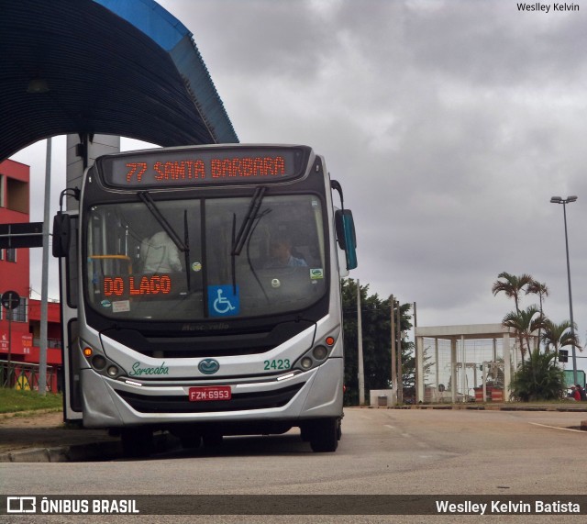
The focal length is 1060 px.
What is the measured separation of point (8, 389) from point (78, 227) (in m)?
19.4

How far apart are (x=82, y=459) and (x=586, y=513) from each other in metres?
8.60

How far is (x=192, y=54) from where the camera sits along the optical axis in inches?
572

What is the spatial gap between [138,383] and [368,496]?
4.74 meters

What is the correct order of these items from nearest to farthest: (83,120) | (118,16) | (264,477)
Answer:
(264,477) → (118,16) → (83,120)

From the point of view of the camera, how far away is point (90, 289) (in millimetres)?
11984

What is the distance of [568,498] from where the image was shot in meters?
7.06

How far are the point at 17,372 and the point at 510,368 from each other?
956 inches

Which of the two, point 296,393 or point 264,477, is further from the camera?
point 296,393

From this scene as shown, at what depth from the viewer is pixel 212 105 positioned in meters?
16.6

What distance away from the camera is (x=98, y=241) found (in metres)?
12.1

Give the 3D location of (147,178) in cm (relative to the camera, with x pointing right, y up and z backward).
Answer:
(-170, 97, -1233)

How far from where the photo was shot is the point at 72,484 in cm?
771

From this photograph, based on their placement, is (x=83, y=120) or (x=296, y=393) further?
(x=83, y=120)

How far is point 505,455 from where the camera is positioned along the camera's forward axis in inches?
459

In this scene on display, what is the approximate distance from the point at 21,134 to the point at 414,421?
11335 mm

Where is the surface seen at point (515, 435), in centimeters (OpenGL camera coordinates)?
(358, -280, -1717)

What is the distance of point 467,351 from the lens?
2173 inches

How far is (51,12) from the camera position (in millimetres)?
14430

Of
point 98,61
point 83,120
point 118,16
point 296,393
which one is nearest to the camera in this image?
point 296,393

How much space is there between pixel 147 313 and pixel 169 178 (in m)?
1.67

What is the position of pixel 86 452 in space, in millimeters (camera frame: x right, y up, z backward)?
(-2670, -2463, -13727)

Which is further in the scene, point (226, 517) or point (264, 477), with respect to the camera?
point (264, 477)
